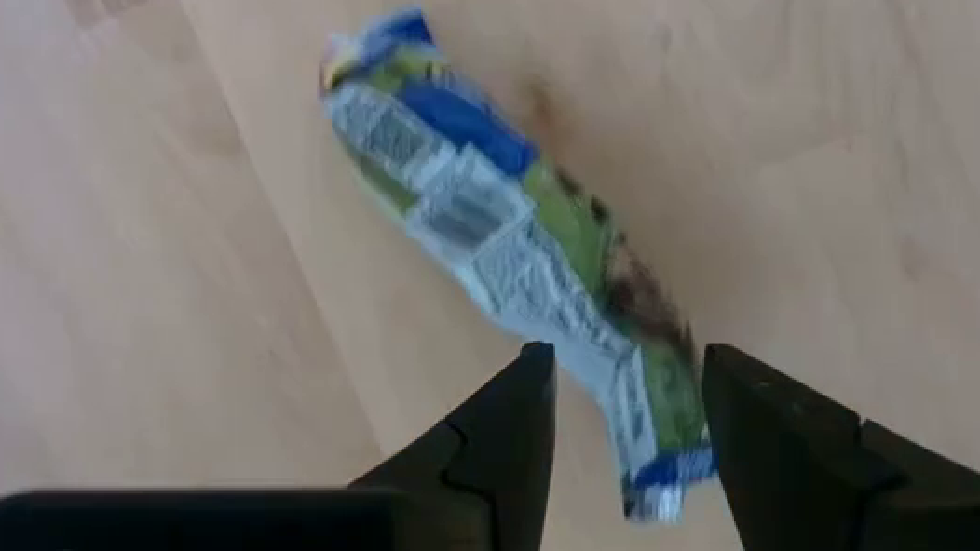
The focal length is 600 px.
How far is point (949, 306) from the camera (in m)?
0.143
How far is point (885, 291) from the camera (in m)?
0.143
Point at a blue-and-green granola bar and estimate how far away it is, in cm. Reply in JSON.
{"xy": [515, 261], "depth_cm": 12.0}
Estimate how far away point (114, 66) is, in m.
0.147
